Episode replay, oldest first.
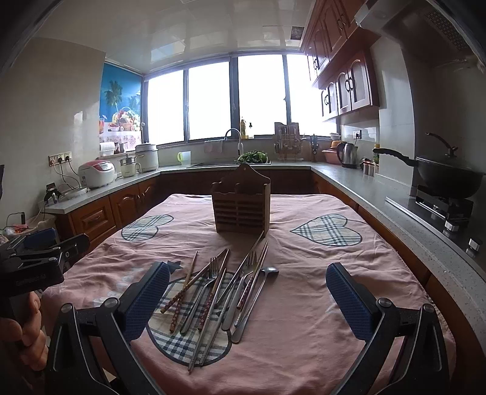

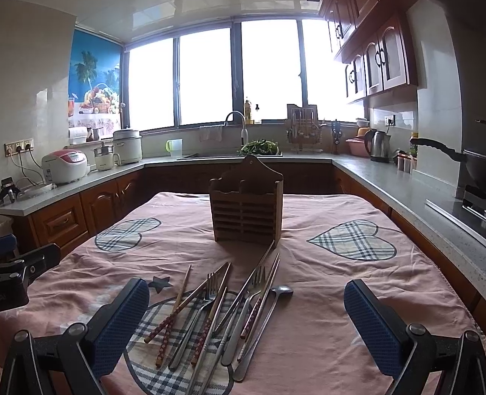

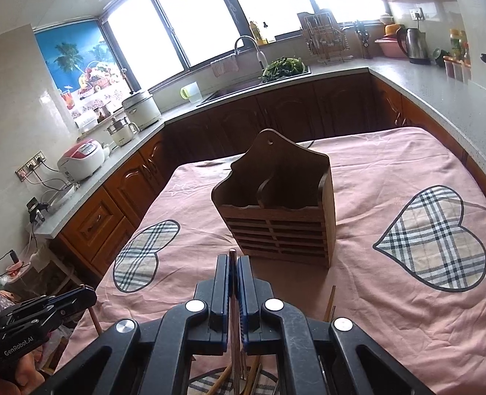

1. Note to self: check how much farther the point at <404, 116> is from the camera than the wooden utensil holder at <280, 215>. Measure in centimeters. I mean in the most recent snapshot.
42.5 cm
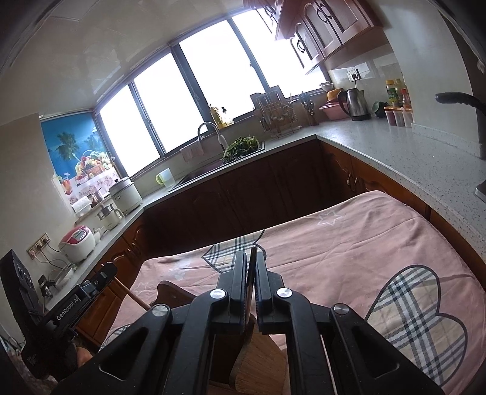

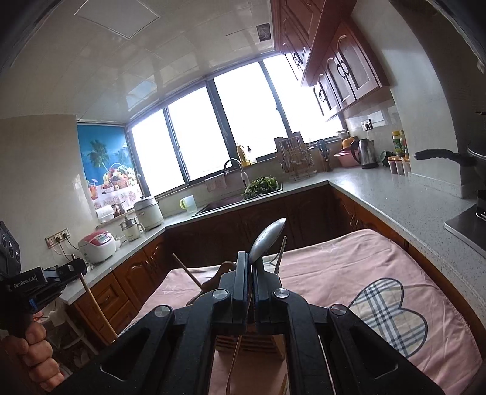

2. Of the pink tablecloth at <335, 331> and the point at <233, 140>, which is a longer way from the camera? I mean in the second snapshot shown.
the point at <233, 140>
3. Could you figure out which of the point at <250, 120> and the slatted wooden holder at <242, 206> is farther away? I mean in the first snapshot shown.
the point at <250, 120>
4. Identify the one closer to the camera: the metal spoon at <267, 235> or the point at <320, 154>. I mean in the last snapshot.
the metal spoon at <267, 235>
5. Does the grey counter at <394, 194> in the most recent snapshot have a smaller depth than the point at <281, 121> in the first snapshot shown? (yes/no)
yes
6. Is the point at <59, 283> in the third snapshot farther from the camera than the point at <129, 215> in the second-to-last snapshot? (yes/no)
no
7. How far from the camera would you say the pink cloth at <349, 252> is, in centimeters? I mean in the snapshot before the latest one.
30.5 cm
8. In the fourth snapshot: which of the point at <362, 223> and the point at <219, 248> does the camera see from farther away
the point at <219, 248>
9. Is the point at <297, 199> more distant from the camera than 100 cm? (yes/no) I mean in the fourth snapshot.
yes
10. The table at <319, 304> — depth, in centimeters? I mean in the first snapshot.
24.9 cm
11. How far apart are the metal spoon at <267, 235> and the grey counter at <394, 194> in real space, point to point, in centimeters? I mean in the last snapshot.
74.6 cm
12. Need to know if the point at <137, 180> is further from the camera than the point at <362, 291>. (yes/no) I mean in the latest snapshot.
yes
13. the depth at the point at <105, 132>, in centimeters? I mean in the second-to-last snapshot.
177.6 cm
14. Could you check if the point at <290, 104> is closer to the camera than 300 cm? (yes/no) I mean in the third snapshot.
yes
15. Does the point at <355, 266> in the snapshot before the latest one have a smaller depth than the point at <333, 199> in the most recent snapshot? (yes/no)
yes
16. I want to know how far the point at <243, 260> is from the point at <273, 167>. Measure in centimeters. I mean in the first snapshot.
127.3 cm
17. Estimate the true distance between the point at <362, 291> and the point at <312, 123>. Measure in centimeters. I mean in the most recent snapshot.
191.8 cm
